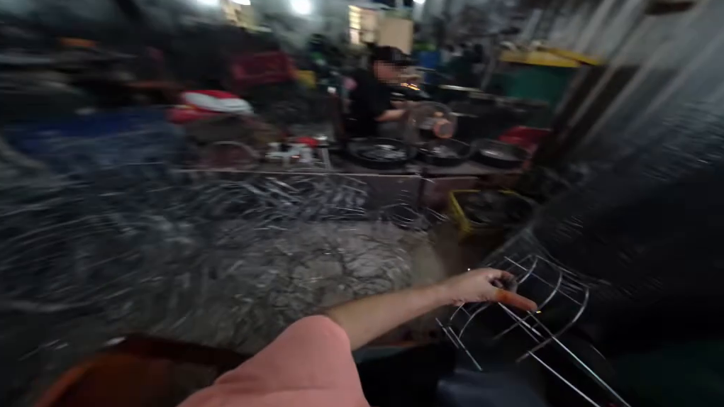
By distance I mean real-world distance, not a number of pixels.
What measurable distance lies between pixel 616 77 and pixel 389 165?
4.753 ft

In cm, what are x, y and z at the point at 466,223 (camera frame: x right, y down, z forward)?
(55.0, 13.7, 110.9)

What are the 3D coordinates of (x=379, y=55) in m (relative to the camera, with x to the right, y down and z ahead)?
(0.110, -1.158, 1.239)

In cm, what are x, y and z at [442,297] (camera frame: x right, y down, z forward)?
(11.9, 17.9, 32.3)

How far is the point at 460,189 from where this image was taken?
1.306 meters

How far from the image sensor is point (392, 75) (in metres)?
1.337

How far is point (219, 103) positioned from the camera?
1.796 m

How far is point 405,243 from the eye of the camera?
1.121 meters

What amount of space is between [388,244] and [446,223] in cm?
37.1

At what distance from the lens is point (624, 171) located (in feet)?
1.809

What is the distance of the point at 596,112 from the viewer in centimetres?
112.1

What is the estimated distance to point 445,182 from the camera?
1.255m

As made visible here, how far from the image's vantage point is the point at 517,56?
104.0 centimetres

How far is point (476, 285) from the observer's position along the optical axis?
315 mm

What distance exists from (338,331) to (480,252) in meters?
1.144

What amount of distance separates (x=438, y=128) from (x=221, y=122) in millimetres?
1369
